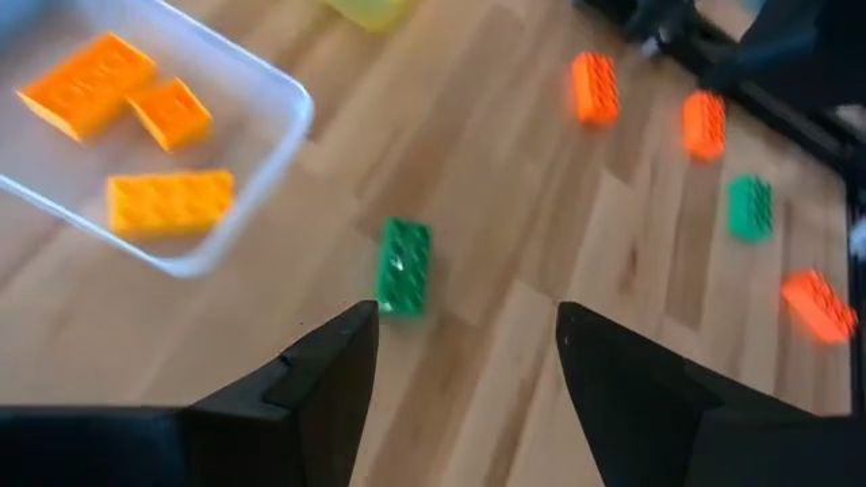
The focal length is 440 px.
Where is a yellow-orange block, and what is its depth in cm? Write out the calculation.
Position in the image: (164, 204)
Endpoints: (169, 173), (172, 234)
Size in pixels = √((172 - 169)² + (234 - 173)²) = 61 px
Actual size ≈ 3.6 cm
Distance from the camera = focal length · actual size / size in pixels = 440 · 3.6 / 61 = 26.0 cm
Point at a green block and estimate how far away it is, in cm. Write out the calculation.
Position in the image: (407, 241)
Endpoints: (398, 316), (409, 220)
Size in pixels = √((409 - 398)² + (316 - 220)²) = 97 px
Actual size ≈ 6.5 cm
Distance from the camera = focal length · actual size / size in pixels = 440 · 6.5 / 97 = 29.5 cm
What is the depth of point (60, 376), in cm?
22.7
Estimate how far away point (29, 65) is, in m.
0.27
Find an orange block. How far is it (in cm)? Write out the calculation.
Position in the image: (76, 96)
Endpoints: (44, 120), (144, 55)
Size in pixels = √((144 - 44)² + (120 - 55)²) = 119 px
Actual size ≈ 6.7 cm
Distance from the camera = focal length · actual size / size in pixels = 440 · 6.7 / 119 = 24.8 cm
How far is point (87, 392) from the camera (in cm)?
22.8
